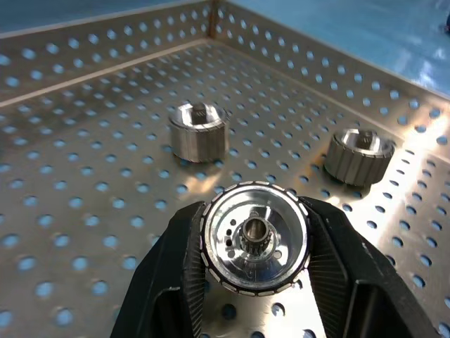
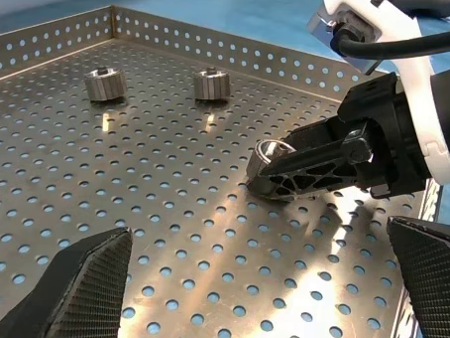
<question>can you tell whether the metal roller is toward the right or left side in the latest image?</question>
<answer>left</answer>
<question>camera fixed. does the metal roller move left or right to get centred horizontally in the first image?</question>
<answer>left</answer>
